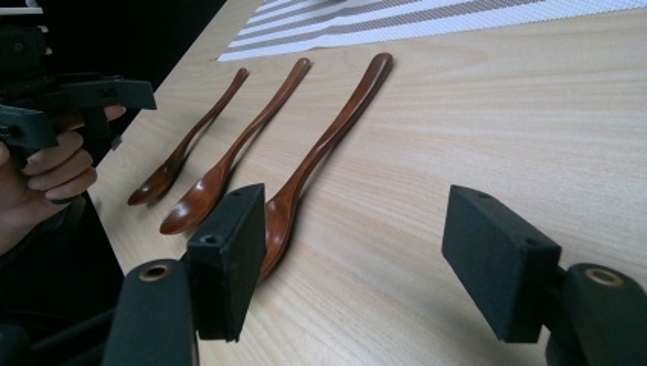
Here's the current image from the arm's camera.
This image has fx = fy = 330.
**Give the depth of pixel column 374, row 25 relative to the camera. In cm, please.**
Approximately 25.8 cm.

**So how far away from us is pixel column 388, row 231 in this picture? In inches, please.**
Approximately 6.1 in.

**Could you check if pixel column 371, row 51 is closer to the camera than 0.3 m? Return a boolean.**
True

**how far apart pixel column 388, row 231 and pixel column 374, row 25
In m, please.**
Approximately 0.179 m.

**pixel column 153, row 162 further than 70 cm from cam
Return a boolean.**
False

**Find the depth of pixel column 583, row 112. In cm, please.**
Approximately 12.9 cm.

